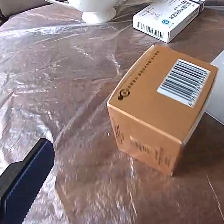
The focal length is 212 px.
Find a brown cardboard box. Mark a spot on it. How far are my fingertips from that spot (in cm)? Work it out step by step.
Where the fingertips would meet: at (138, 139), depth ≈ 13.1 cm
Brown cardboard box: at (162, 106), depth ≈ 10.8 cm
Ahead = object depth - fingertip depth = 10.8 - 13.1 = -2.3 cm
Right of the fingertips ≈ 1.2 cm
Down from the fingertips ≈ -2.4 cm
Total distance = sqrt(ahead^2 + right^2 + down^2) = sqrt((-2.3)^2 + 1.2^2 + (-2.4)^2) = 3.5 cm
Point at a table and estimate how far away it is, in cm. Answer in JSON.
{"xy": [72, 83], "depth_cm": 19.5}
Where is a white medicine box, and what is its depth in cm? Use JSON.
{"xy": [169, 18], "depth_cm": 23.5}
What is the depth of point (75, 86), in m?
0.193
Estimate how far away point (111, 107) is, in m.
0.109
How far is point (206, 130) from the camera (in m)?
0.159
